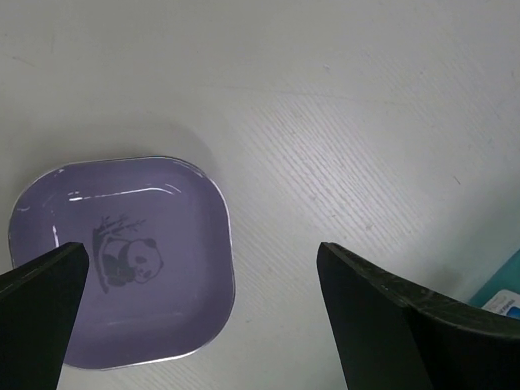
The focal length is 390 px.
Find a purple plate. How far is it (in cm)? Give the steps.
Location: (149, 217)
Opposite edges: (111, 161), (132, 364)
Size in the image = √((132 − 111)² + (364 − 161)²) = 204 px
Actual size ≈ 14.1 cm
Distance from the camera = focal length × actual size ÷ size in the image = 390 × 14.1 ÷ 204 = 27.0 cm
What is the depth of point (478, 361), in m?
0.06
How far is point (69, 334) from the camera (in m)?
0.14
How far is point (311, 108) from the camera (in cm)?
30.3
